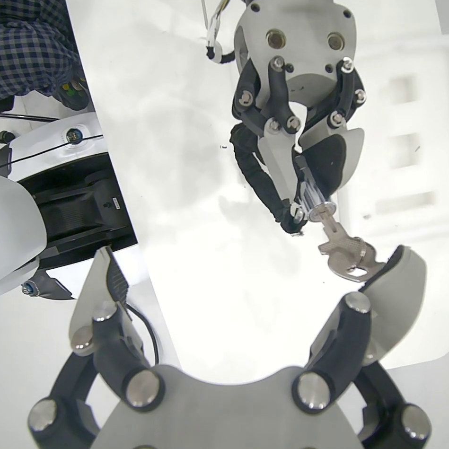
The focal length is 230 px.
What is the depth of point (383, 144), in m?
0.343
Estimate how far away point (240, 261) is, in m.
0.442
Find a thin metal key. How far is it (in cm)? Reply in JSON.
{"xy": [347, 253], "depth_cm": 11.3}
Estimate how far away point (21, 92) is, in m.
0.541
